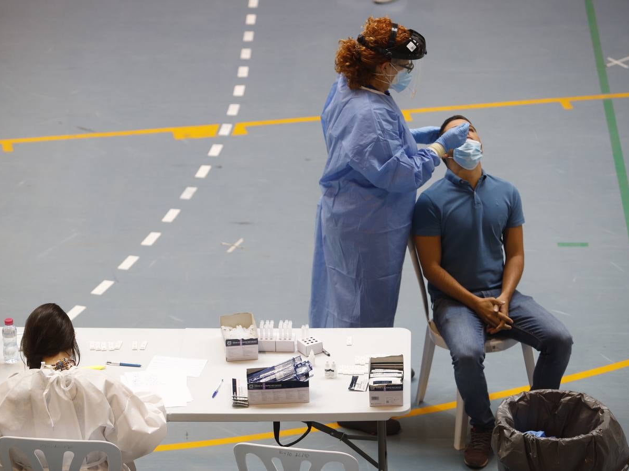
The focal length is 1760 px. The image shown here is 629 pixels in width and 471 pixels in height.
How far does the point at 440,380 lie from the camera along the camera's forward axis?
981 centimetres

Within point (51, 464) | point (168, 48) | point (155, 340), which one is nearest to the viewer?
point (51, 464)

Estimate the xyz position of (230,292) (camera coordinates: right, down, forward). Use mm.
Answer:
(-538, 367, 11246)

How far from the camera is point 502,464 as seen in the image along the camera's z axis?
6.97 m

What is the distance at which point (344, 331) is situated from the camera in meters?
8.11

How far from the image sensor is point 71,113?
600 inches

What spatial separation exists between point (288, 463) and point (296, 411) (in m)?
0.96

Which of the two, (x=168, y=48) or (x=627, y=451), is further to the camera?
(x=168, y=48)

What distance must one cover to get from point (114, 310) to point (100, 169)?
304 cm

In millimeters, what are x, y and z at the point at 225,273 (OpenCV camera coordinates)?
(-590, 254, 11613)

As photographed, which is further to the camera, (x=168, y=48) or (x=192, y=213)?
(x=168, y=48)

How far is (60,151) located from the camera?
14212mm

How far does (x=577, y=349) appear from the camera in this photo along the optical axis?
33.0ft

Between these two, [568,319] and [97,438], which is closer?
[97,438]

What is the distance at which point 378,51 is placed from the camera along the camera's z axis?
329 inches

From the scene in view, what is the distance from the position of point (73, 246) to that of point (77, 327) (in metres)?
2.18

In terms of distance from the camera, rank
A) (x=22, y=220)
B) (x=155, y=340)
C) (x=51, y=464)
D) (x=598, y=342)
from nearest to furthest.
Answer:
1. (x=51, y=464)
2. (x=155, y=340)
3. (x=598, y=342)
4. (x=22, y=220)

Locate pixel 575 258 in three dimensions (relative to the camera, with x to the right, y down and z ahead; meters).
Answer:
(1.72, 0.15, 11.64)

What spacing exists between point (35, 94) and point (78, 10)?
9.63ft

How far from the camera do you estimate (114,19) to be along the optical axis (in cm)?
1825

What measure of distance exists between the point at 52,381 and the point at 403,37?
304cm

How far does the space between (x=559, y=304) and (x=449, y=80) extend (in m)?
5.34

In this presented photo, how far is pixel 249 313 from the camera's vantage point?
314 inches
